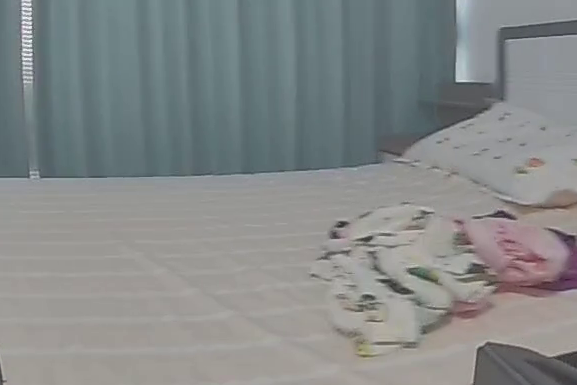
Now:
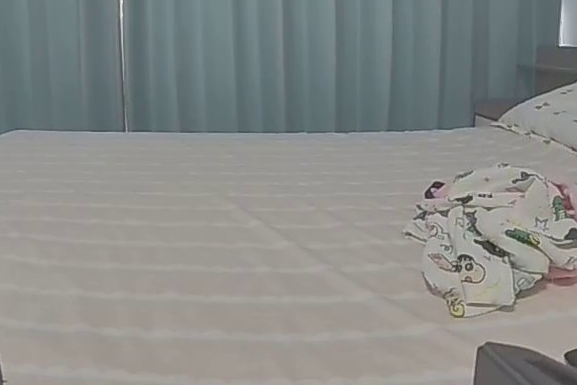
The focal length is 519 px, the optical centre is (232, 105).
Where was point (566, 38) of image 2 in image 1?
[464, 74]
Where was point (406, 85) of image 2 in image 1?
[311, 124]
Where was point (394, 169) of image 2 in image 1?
[300, 209]
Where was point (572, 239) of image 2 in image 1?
[473, 273]
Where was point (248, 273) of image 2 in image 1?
[155, 323]
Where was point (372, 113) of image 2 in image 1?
[278, 152]
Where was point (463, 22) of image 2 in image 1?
[365, 61]
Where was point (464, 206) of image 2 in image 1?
[366, 245]
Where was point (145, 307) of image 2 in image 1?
[51, 363]
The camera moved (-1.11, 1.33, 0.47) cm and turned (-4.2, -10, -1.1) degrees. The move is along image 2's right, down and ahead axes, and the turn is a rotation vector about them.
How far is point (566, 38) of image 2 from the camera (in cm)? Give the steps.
Match in image 1: (464, 74)
Lens distortion: too large to triangulate
Depth by eye ~ 179.0 cm
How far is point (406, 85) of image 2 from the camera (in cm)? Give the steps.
Match in image 1: (311, 124)
Lens distortion: small
Without the rotation = (311, 124) rotated by (4.2, 10, 1.1) degrees = (407, 88)
Shift in y = 88 - 85 = 3 px, too small to triangulate
Depth by eye ~ 189.8 cm
